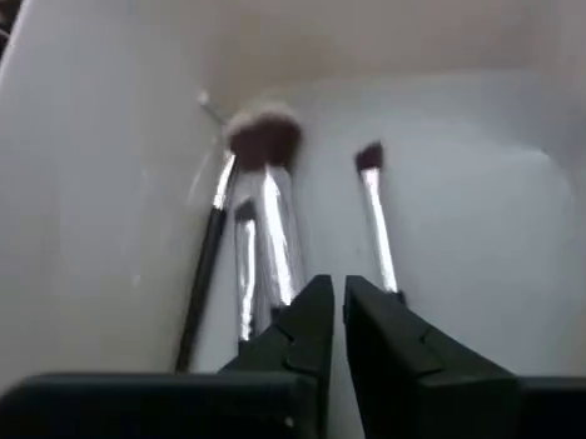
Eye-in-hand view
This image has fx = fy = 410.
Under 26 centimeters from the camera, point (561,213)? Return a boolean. true
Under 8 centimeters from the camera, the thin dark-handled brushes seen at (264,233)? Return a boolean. false
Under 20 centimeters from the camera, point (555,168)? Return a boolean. true
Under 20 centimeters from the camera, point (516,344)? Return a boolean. true
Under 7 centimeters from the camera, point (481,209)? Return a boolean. false
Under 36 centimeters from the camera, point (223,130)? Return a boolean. true
